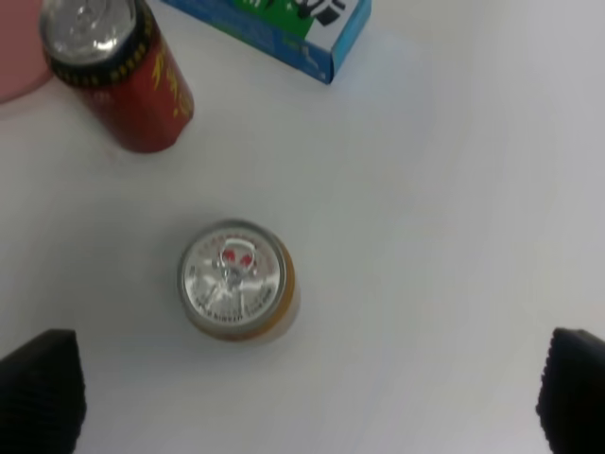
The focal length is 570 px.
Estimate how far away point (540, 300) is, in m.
0.372
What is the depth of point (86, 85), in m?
0.319
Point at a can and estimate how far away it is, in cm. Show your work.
Pixel: (106, 47)
Opposite edges: (74, 89), (166, 44)
Apparent size = √((166 - 74)² + (89 - 44)²) = 102 px
Actual size ≈ 6.0 cm
Distance = focal length · actual size / apparent size = 570 · 6.0 / 102 = 33.5 cm
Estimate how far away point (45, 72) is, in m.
0.428
